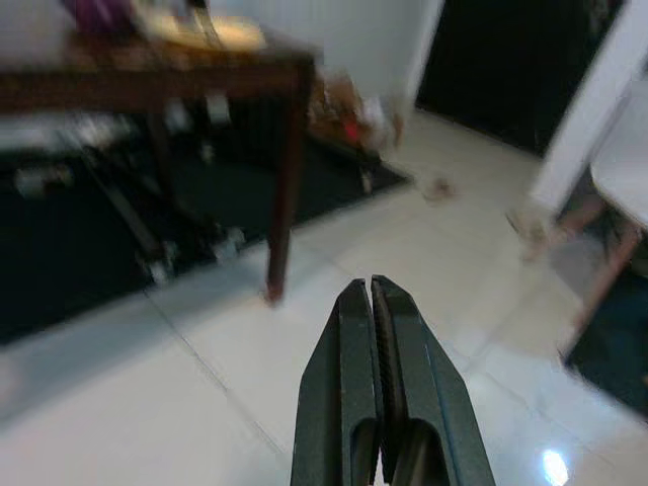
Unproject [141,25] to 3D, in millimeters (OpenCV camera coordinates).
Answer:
(-308, -360, 675)

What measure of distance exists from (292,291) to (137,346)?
43.6 centimetres

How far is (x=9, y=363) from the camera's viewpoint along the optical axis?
896 mm

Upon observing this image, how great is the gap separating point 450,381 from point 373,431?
0.019 meters

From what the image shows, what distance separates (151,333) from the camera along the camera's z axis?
1.006 meters

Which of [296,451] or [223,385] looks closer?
[296,451]

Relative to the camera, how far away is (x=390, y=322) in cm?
8.2

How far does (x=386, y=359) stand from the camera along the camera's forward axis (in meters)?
0.077

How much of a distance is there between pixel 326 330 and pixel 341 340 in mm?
13

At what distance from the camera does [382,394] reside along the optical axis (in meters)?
0.073

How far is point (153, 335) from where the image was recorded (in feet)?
3.287

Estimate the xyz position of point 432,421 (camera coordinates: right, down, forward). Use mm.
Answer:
(17, 29, 65)

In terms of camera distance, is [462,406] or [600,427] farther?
[600,427]

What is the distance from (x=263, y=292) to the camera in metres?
1.179

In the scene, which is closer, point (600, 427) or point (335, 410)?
point (335, 410)

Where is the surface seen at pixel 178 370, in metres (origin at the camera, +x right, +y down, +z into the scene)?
(-0.341, 0.303, 0.943)

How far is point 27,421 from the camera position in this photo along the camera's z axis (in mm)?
824

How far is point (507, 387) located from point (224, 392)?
712mm

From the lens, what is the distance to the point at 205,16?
821mm

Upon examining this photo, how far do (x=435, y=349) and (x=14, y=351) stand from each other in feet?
3.728
